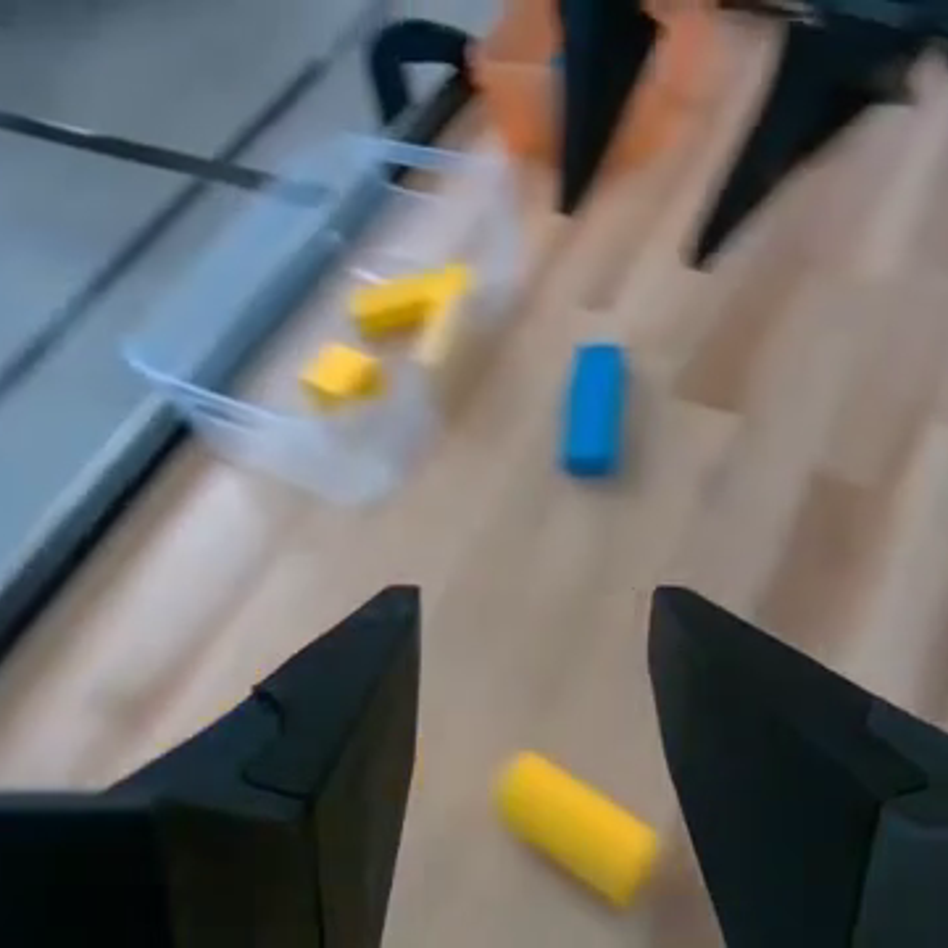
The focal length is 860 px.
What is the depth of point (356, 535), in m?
0.433
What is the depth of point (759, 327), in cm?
46.6
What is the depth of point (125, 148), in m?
2.430
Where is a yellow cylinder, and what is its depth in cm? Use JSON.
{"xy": [562, 817], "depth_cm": 31.6}
